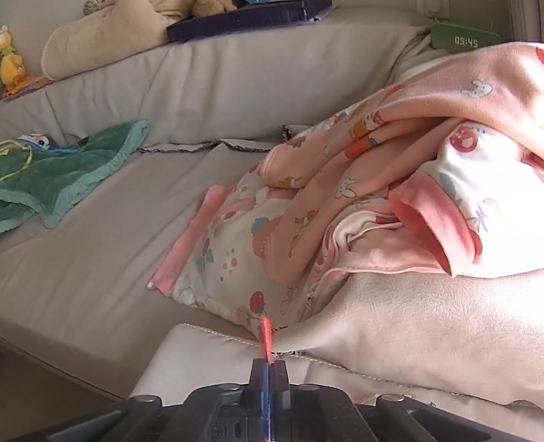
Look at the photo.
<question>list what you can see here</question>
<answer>A sofa, pink and white patterned fabric, a green cloth, a digital clock, a dark blue flat object, a yellow toy-like figure and a black gripper.</answer>
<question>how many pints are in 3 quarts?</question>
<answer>There are 6 pints in 3 quarts.</answer>
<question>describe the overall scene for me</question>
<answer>The view looks over a light-coloured sofa with printed fabric bunched up on the right and another cloth lying on the left. A few items sit along the top of the backrest, including a small digital clock. The dark gripper is at the bottom edge, with a thin red item at its tip.</answer>
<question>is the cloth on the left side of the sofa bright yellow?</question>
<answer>No, it's green.</answer>
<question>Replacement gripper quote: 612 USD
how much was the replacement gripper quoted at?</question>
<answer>It was quoted at 612 USD.</answer>
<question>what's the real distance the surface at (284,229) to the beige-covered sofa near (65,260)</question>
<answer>~21.2 inches</answer>
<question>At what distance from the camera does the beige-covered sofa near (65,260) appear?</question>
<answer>~29.0 inches</answer>
